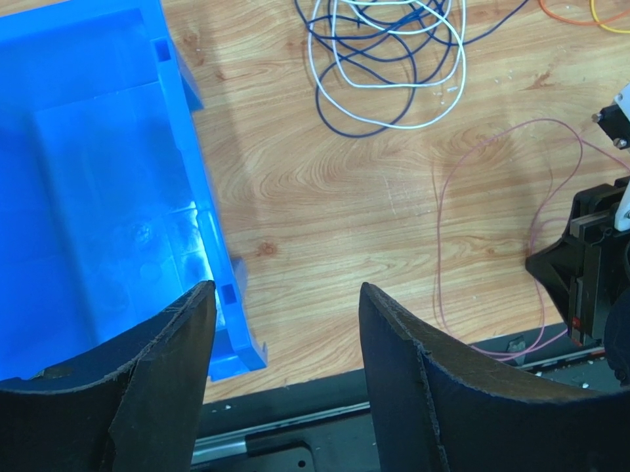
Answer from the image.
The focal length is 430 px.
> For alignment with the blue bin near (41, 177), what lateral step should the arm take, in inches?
I need to move sideways to line up with the blue bin near (41, 177), and the move is 7.6 in to the left.
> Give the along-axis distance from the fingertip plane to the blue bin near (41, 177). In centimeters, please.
The fingertips would draw level with the blue bin near (41, 177) after a forward move of 16.3 cm.
